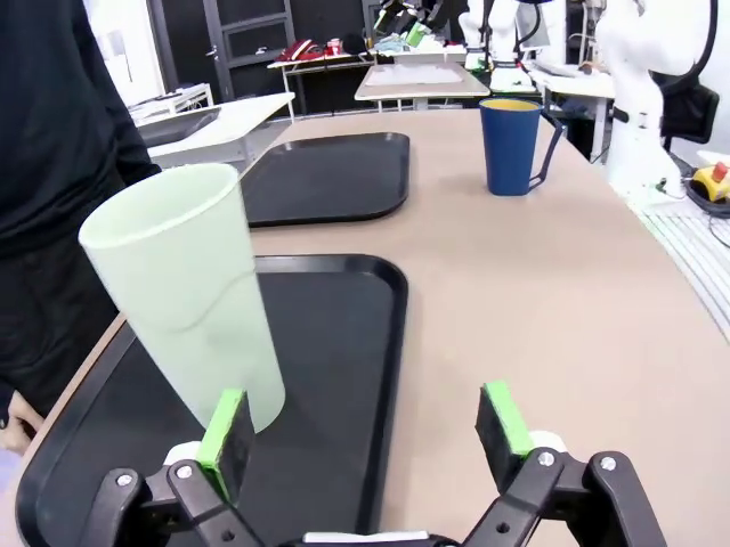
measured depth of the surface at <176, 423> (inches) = 10.5
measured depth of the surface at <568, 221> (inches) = 17.6
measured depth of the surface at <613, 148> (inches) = 29.6
